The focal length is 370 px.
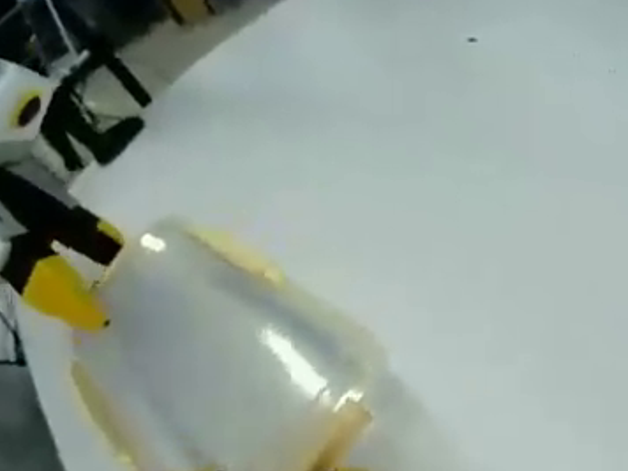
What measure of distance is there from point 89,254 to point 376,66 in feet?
1.144

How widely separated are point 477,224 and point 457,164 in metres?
0.058

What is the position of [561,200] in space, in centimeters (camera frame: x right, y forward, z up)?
(17.0, 21.5, 3.1)

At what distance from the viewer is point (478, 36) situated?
376 mm

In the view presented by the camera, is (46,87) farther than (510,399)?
Yes

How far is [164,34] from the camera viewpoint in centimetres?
438.4

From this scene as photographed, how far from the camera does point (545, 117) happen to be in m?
0.264

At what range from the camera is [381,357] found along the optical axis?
7.77 inches

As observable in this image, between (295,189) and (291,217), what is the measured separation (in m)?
0.030

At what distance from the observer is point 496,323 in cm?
18.5

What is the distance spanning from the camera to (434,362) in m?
0.185

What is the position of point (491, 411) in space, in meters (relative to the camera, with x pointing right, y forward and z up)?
(0.093, 0.158, -0.084)

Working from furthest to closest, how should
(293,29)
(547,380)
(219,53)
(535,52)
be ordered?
(219,53) → (293,29) → (535,52) → (547,380)

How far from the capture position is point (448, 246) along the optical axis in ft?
0.741

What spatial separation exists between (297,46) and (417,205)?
376 mm

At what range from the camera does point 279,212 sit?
296 mm

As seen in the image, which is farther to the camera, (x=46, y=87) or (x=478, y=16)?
(x=478, y=16)

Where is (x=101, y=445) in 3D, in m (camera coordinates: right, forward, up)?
(-0.161, 0.217, -0.157)

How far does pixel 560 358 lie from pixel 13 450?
422mm

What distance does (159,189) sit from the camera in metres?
0.393

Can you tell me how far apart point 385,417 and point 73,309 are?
0.179 meters

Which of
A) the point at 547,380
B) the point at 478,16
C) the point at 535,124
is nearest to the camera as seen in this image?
the point at 547,380

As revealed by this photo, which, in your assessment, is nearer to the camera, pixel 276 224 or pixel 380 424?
pixel 380 424
